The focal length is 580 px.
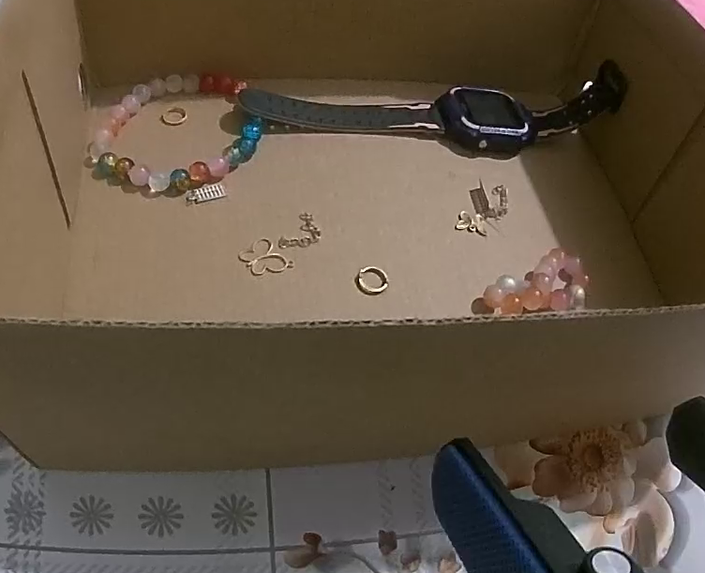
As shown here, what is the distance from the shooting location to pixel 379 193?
0.882ft

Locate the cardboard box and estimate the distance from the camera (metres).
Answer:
(388,383), 0.128 metres

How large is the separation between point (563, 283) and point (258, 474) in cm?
15.5

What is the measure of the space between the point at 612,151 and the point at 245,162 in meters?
0.21

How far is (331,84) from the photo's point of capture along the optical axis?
1.001ft

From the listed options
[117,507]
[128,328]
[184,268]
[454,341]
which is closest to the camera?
[128,328]

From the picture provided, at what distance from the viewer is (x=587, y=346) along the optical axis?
0.419ft

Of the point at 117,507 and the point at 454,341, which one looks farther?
the point at 117,507

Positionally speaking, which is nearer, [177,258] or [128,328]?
[128,328]

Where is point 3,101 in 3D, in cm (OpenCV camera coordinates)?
(-9.8, -5.5, 13.8)

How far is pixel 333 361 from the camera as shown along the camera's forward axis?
112mm

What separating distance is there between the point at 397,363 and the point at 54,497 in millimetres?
133

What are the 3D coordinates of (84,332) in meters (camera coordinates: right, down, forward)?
(-0.046, 0.008, 0.091)

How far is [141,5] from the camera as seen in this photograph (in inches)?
9.62

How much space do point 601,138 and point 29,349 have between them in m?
0.32

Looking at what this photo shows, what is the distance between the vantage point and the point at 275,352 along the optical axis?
0.10m

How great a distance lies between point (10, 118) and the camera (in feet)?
0.48

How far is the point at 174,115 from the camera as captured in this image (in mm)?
274
